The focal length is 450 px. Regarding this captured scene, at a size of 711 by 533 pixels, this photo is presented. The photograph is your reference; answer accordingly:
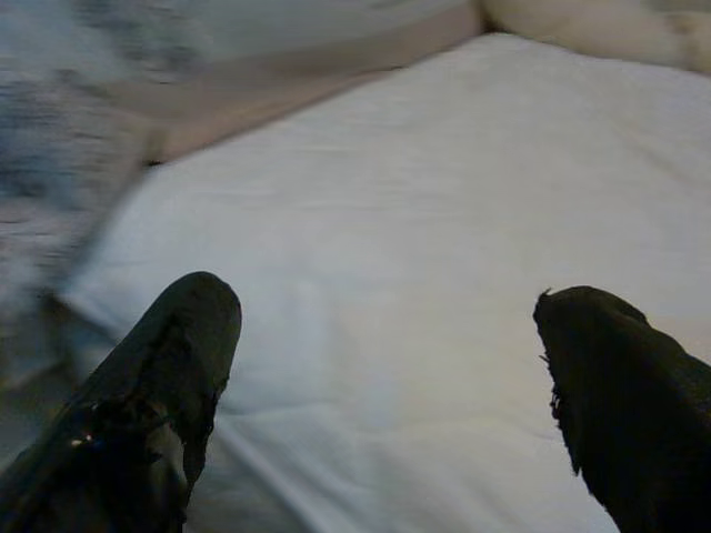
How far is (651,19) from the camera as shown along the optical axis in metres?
1.00

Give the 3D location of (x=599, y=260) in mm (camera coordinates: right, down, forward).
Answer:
(239, -3, 445)

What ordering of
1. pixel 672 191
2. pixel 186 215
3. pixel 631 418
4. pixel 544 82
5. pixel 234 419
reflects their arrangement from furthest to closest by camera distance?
pixel 544 82 → pixel 672 191 → pixel 186 215 → pixel 234 419 → pixel 631 418

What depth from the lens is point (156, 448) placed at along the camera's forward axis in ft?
0.21

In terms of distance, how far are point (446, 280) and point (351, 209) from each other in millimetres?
133

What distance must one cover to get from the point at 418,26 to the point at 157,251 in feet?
2.32

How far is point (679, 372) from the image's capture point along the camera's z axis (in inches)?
2.58

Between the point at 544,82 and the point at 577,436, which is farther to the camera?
the point at 544,82

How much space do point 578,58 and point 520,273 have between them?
79.1 cm

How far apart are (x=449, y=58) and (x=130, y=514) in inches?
39.32

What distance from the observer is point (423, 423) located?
0.31m

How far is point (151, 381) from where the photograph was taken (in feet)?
0.21

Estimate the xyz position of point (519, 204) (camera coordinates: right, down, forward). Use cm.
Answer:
(18.4, -6.6, 51.2)

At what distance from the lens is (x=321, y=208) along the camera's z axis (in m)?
0.47

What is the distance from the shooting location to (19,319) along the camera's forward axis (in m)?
0.37

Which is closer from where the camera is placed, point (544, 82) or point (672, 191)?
point (672, 191)

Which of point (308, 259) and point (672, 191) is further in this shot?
point (672, 191)

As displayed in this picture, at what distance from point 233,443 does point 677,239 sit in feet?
1.60

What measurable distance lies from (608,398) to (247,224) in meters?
0.40

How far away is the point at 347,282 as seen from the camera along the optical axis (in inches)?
15.45

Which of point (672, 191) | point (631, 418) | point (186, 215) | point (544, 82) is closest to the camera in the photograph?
point (631, 418)

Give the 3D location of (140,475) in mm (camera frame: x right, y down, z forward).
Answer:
(-29, 29, 61)

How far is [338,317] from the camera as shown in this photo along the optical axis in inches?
14.47
